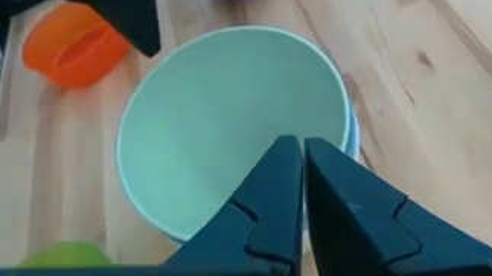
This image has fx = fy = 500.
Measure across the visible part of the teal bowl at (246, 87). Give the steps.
Physical span ≈ 14.6 cm
Edge pixels: (120, 179), (329, 60)
Span in the image = √((329 − 120)² + (179 − 60)²) = 241 px
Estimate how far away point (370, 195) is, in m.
0.077
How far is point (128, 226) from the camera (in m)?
0.415
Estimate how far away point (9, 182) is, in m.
0.496
